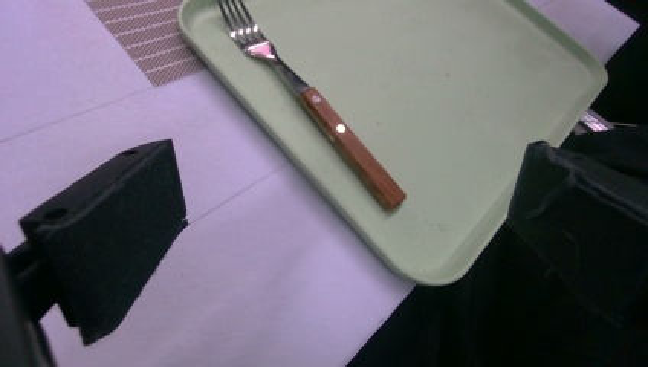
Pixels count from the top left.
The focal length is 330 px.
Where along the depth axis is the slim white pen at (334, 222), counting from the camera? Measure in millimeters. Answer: I can't see the slim white pen here.
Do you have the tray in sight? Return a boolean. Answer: true
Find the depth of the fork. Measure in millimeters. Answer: Looks like 218 mm.
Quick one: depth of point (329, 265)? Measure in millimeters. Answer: 187 mm from the camera.
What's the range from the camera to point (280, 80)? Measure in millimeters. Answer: About 240 mm.
